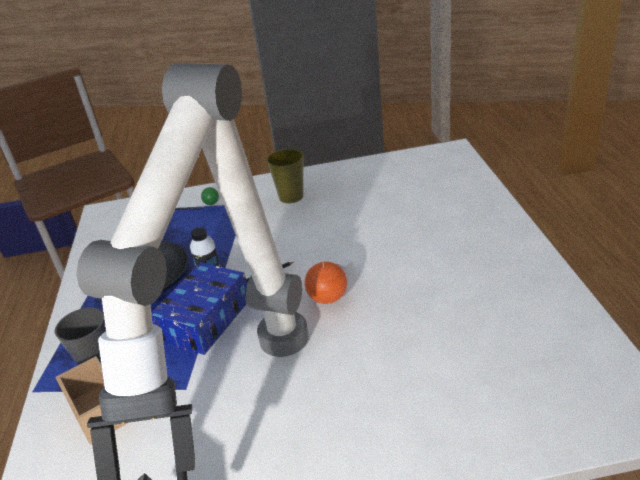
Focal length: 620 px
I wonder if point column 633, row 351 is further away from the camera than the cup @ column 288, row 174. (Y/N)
N
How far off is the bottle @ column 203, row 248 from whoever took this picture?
4.0 feet
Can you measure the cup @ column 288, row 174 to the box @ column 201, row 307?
1.4 feet
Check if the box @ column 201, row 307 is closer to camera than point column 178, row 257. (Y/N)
Y
